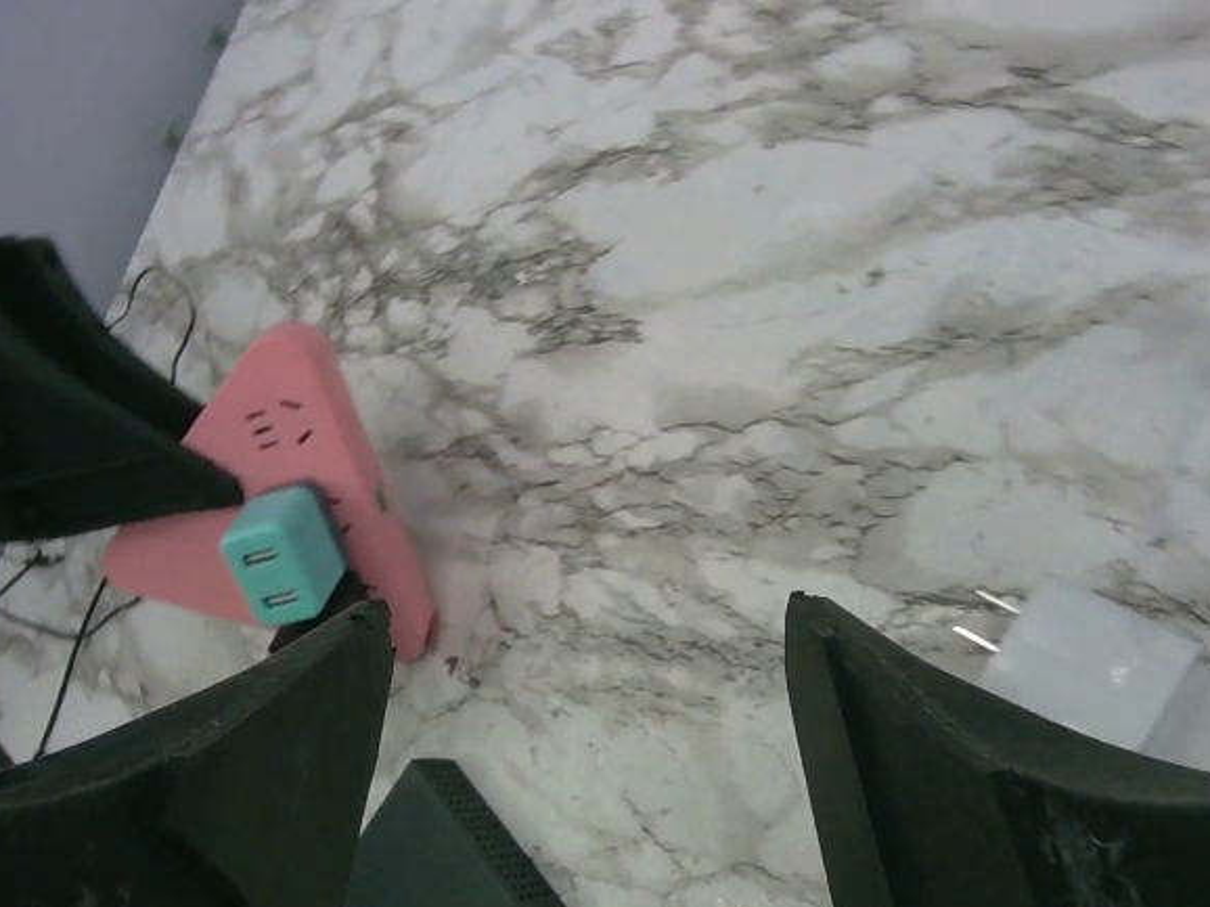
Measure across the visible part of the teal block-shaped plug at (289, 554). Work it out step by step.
Actual size ≈ 4.2 cm
Opposite edges: (236, 577), (336, 535)
Apparent size = √((336 − 236)² + (577 − 535)²) = 108 px
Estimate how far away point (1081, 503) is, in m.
0.255
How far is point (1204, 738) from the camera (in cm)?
22.3
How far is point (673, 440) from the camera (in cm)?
34.4
